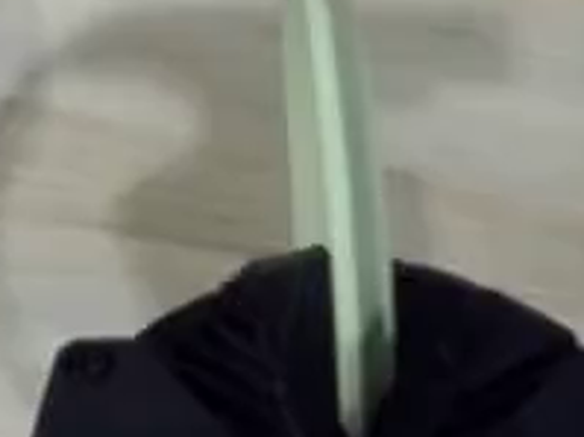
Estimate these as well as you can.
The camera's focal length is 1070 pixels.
Q1. Find the distance between the point at (121, 329) and the camera.
A1. 43.4 cm.

Q2. Find the distance between the point at (13, 115) and the camera.
A2. 41.8 cm.

Q3. Find the distance between the point at (209, 192) and the camera.
A3. 43.4 cm.

